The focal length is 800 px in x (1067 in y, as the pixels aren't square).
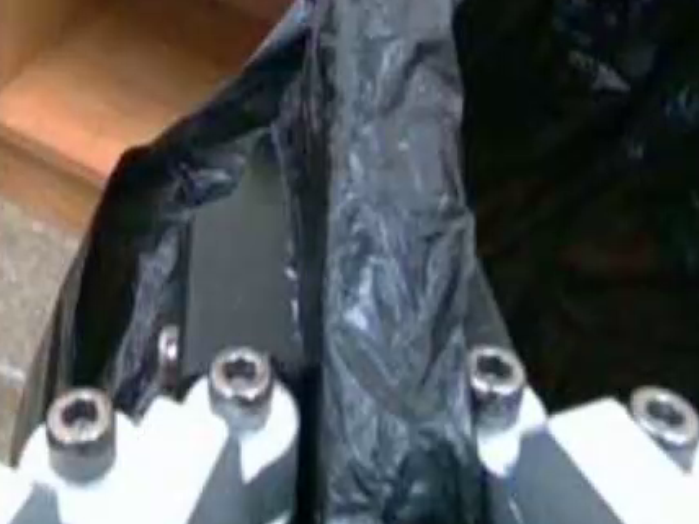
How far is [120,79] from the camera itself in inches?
28.34

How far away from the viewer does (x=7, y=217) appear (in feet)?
2.164

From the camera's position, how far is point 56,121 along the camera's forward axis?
2.163ft

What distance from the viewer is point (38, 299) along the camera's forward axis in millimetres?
614
